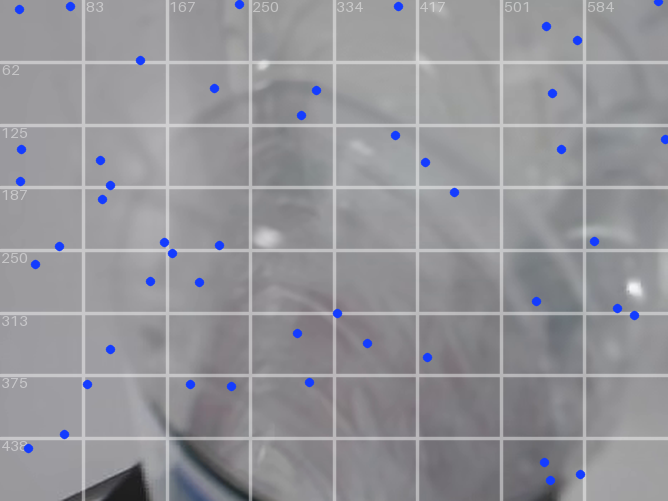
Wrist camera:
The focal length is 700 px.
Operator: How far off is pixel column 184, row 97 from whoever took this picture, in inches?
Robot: 12.3 inches
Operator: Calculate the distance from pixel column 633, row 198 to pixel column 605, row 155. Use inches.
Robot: 0.8 inches
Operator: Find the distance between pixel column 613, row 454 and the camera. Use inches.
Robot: 11.8 inches
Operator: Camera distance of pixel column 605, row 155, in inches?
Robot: 11.7 inches
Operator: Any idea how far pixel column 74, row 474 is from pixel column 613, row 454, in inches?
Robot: 9.4 inches
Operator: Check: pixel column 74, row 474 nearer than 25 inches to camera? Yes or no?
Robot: yes
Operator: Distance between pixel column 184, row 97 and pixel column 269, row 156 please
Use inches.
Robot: 2.2 inches
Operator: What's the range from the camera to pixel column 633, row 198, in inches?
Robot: 11.4 inches
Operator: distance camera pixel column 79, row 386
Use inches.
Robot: 12.7 inches
